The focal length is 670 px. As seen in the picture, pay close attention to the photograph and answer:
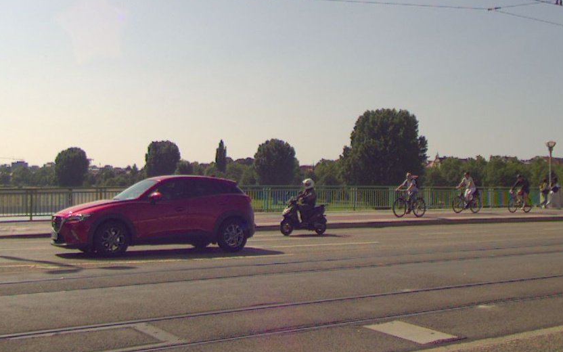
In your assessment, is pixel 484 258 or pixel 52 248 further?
pixel 52 248

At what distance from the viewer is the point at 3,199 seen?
21821 millimetres

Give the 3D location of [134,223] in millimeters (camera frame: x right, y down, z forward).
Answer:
(-2804, 869, 12509)

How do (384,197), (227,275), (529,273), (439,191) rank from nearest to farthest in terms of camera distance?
(227,275) → (529,273) → (384,197) → (439,191)

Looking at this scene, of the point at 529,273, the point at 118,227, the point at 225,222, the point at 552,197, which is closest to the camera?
the point at 529,273

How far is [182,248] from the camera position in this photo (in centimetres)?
1270

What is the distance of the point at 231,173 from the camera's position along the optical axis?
45.9 ft

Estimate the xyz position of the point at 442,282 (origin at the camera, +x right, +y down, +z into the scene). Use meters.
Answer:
(2.03, 1.30, 8.84)

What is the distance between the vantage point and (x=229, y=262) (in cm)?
1024

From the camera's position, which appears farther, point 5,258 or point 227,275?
point 5,258

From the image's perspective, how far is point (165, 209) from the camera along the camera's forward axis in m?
12.7

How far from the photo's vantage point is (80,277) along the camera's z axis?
8.69 meters

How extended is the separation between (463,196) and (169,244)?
1989cm

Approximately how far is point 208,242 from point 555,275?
699 centimetres

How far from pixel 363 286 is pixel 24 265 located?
5152 millimetres

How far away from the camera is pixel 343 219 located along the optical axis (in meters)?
22.7

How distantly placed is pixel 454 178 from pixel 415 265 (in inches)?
982

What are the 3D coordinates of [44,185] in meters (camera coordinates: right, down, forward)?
(-8.22, 0.31, 22.30)

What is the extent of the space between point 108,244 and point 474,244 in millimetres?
7136

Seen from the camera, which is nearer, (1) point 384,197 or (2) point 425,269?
(2) point 425,269

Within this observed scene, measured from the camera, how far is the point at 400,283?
29.1ft

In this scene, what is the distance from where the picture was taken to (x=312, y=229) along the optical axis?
60.4ft

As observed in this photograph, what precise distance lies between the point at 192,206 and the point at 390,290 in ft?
19.1
